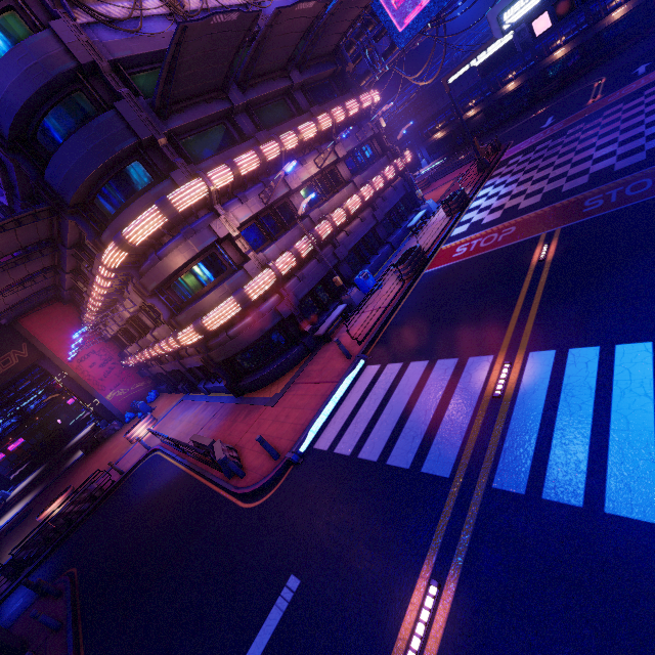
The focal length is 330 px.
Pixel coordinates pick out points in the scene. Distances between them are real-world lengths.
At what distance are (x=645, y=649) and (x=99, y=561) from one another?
16880 millimetres

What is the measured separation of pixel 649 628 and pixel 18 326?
3828 cm

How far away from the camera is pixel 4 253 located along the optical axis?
53.4 feet

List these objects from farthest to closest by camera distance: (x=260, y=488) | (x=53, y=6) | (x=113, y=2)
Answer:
(x=113, y=2) → (x=53, y=6) → (x=260, y=488)

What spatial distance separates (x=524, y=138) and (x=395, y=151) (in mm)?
11920

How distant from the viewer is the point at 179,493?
1366cm

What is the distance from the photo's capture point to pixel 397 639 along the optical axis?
5219 mm

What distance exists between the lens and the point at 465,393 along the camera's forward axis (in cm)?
853

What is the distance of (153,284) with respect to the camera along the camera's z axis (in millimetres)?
15164

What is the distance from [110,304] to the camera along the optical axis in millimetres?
21703

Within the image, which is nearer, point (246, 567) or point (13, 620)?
point (246, 567)

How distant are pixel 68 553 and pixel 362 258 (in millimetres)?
21933

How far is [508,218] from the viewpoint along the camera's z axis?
15.9 m

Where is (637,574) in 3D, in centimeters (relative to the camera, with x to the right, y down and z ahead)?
(401, 320, 424)

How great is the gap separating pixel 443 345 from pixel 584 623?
7371mm

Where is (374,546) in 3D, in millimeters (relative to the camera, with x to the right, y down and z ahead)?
(953, 4472, 6703)

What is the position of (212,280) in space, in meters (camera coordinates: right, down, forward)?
(-5.47, -2.21, 15.56)

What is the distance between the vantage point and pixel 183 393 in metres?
26.4

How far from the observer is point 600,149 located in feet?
52.0

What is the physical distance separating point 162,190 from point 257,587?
46.7ft

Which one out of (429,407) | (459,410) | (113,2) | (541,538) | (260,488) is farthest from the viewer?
(113,2)

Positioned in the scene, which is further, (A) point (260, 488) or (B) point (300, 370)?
(B) point (300, 370)

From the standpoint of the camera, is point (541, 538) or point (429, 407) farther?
point (429, 407)
